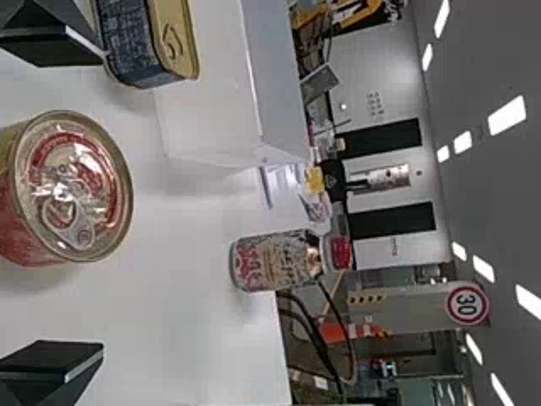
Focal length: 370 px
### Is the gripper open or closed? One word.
Open

### Calculate the distance from the spot at 53,188 to pixel 117,251.
It comes to 0.09 metres.

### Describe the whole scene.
The view is turned on its side and shows a white surface with a round red can, a rectangular can on a white box, and a bottle with a red cap. Two black gripper tips show at the left edge. Behind is a large indoor space with ceiling lights, a pillar with a round speed limit sign, and an orange and white barrier.

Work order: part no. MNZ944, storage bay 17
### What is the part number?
MNZ944

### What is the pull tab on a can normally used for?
It is used to open the can's lid without a can opener.

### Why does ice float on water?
Ice floats because it is less dense than liquid water.

